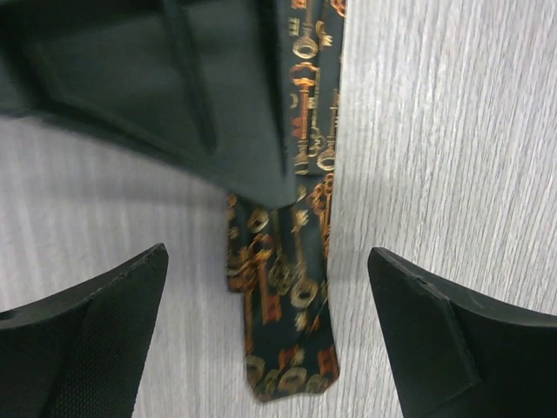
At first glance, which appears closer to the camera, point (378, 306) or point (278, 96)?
point (278, 96)

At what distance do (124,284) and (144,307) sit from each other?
0.068 ft

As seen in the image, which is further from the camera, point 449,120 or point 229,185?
point 449,120

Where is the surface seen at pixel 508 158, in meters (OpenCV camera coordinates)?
(0.106, -0.024, 0.156)

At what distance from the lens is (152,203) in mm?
166

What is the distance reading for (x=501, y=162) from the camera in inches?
6.18

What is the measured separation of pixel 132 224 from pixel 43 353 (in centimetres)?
10.7

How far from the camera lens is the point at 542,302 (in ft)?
0.574

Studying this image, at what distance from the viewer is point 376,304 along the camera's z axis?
0.142 metres

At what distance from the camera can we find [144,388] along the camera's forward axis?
19.5 cm

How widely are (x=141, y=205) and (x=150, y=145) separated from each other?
0.081 metres

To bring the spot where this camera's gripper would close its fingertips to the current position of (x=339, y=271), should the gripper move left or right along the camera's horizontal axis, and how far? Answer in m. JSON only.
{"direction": "right", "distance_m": 0.034}

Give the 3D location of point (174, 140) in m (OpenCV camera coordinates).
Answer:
(-0.030, -0.020, 0.096)

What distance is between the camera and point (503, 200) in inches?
6.36

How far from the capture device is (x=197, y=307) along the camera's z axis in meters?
0.181

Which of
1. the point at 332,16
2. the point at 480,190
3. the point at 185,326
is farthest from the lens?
the point at 185,326

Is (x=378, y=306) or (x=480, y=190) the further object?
(x=480, y=190)

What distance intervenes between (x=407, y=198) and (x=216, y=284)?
10.4cm

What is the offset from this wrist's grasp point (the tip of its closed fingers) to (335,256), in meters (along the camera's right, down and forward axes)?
(0.031, 0.005, 0.022)

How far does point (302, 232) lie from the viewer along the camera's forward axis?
0.443 feet

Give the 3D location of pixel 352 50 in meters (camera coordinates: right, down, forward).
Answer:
(0.031, -0.069, 0.146)

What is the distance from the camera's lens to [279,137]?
106 millimetres

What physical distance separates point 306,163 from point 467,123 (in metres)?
0.077

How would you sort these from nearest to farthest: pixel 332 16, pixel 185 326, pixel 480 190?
1. pixel 332 16
2. pixel 480 190
3. pixel 185 326

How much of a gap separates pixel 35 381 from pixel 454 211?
0.167 metres

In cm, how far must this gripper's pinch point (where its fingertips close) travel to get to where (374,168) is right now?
6.2

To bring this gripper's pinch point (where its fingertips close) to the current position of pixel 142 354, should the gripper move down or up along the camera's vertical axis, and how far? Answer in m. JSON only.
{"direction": "down", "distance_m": 0.033}
